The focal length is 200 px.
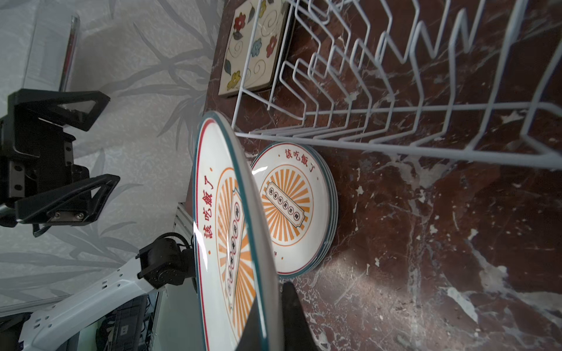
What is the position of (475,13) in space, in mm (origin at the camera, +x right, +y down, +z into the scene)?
(198, -149, 194)

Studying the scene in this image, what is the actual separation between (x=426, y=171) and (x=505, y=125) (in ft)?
0.216

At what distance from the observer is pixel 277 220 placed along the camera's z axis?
1.101 ft

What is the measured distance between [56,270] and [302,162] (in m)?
0.784

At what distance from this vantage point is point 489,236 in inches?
6.78

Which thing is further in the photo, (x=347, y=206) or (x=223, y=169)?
(x=347, y=206)

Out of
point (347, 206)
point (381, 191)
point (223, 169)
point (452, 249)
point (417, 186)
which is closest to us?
point (223, 169)

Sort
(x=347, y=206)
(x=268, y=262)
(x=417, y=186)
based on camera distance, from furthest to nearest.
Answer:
(x=347, y=206) > (x=417, y=186) > (x=268, y=262)

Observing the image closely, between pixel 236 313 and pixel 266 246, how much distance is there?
129mm

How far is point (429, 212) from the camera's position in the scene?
0.670ft

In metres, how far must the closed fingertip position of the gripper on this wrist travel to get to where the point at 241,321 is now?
0.079

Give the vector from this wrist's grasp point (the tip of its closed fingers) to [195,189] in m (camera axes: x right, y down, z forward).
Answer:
(-0.085, -0.037, 0.122)

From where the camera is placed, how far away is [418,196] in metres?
0.213

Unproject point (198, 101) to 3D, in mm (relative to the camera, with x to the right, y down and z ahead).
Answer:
(-278, -260, 731)

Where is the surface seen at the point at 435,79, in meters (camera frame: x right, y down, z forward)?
(0.174, -0.098, 0.212)

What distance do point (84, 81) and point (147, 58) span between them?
0.579 feet

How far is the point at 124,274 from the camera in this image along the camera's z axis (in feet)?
1.296

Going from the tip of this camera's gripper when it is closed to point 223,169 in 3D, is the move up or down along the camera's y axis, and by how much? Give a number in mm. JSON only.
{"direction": "up", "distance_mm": 56}

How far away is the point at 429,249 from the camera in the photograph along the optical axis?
0.658 feet

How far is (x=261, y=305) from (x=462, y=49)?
0.933 feet

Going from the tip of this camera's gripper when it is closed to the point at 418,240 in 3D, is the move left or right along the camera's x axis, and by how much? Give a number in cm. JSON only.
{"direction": "right", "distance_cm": 15.4}

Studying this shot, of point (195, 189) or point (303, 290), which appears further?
point (303, 290)

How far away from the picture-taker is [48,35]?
1.519 feet

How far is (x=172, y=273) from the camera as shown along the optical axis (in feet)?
1.361

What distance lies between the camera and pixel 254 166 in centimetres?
37.6

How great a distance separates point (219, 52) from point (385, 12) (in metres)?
0.533
